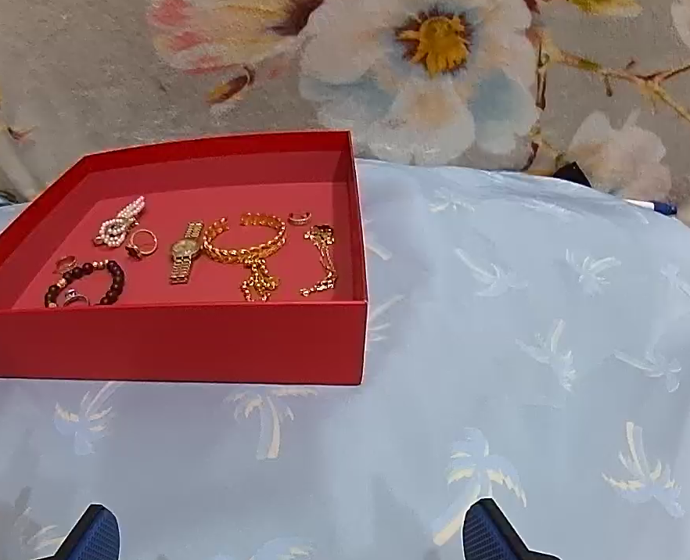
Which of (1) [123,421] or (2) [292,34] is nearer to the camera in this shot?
(1) [123,421]

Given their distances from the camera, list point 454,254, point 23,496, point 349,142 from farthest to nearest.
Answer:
point 349,142
point 454,254
point 23,496

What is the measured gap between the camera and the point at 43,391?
0.212 m

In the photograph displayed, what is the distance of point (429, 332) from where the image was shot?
26.1 centimetres

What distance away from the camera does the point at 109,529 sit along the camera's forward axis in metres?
0.089

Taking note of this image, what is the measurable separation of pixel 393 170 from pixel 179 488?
33.9cm

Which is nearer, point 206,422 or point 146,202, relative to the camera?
point 206,422

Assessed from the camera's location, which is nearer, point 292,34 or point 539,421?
point 539,421

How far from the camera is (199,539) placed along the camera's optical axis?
147mm

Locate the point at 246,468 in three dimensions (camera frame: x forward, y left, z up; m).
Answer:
(0.178, 0.039, -0.074)

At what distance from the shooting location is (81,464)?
6.79 inches

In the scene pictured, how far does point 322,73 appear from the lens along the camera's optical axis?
43.1 centimetres

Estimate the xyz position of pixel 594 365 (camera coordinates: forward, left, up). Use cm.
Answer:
(24.5, -14.2, -4.1)

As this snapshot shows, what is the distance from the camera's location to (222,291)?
28.9 cm

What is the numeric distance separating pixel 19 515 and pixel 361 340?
6.49 inches

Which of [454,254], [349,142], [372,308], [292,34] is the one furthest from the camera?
[292,34]

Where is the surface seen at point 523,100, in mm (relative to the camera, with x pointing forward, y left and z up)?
(427, -173, 180)

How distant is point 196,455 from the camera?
183 millimetres

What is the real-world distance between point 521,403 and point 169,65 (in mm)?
427

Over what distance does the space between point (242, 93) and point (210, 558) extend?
419mm

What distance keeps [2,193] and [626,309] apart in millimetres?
666

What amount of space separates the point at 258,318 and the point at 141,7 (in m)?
0.370

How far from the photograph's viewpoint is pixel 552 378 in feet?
0.760
